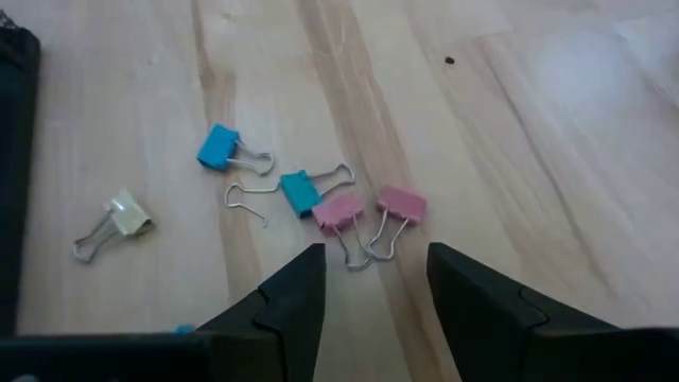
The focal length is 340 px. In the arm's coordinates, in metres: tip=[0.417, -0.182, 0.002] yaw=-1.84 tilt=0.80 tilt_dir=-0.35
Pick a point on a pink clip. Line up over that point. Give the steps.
Pink clip: at (404, 205)
Where the gripper would land: (371, 259)
Offset right in the picture ~ 0.011 m
Offset up in the picture ~ 0.019 m
Picture right, in the arm's axes = (cos(yaw), sin(yaw)) = (cos(-1.84), sin(-1.84)) = (-0.266, -0.964)
Picture up, in the arm's axes = (-sin(yaw), cos(yaw)) = (0.964, -0.266)
Move = offset right * picture right + offset up * picture up = 0.011 * (-0.266, -0.964) + 0.019 * (0.964, -0.266) = (0.015, -0.016) m
Target = tip + move = (0.417, -0.182) + (0.015, -0.016) = (0.432, -0.198) m
Distance to move = sqrt(0.015**2 + (-0.016)**2) = 0.022 m
Lined up already (within 0.02 m)? 0.022 >= 0.02, so no
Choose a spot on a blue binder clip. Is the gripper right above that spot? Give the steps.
Blue binder clip: at (223, 142)
Where the gripper would land: (371, 259)
Offset right in the picture ~ -0.054 m
Offset up in the picture ~ 0.041 m
Picture right, in the arm's axes = (cos(yaw), sin(yaw)) = (cos(-1.84), sin(-1.84)) = (-0.266, -0.964)
Picture up, in the arm's axes = (-sin(yaw), cos(yaw)) = (0.964, -0.266)
Move = offset right * picture right + offset up * picture up = -0.054 * (-0.266, -0.964) + 0.041 * (0.964, -0.266) = (0.054, 0.041) m
Target = tip + move = (0.417, -0.182) + (0.054, 0.041) = (0.471, -0.141) m
Distance to move = sqrt(0.054**2 + 0.041**2) = 0.068 m
Lined up (within 0.02 m)? 0.068 >= 0.02, so no
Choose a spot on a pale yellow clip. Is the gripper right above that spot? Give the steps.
Pale yellow clip: at (128, 216)
Where the gripper would land: (371, 259)
Offset right in the picture ~ -0.083 m
Offset up in the picture ~ 0.014 m
Picture right, in the arm's axes = (cos(yaw), sin(yaw)) = (cos(-1.84), sin(-1.84)) = (-0.266, -0.964)
Picture up, in the arm's axes = (-sin(yaw), cos(yaw)) = (0.964, -0.266)
Move = offset right * picture right + offset up * picture up = -0.083 * (-0.266, -0.964) + 0.014 * (0.964, -0.266) = (0.036, 0.076) m
Target = tip + move = (0.417, -0.182) + (0.036, 0.076) = (0.453, -0.106) m
Distance to move = sqrt(0.036**2 + 0.076**2) = 0.084 m
Lined up (within 0.02 m)? 0.084 >= 0.02, so no
